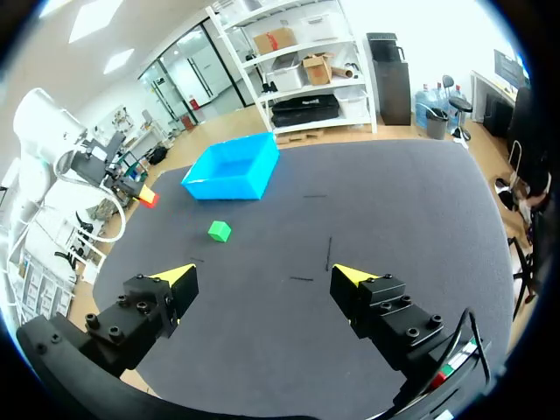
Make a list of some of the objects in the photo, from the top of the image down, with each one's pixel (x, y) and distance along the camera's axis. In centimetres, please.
cardboard box: [318, 70]; 121.3 cm
white metal shelf: [337, 82]; 126.0 cm
black case: [294, 111]; 175.4 cm
white metal shelf: [340, 121]; 159.4 cm
blue plastic bin: [242, 168]; 51.6 cm
green cube: [220, 231]; 35.0 cm

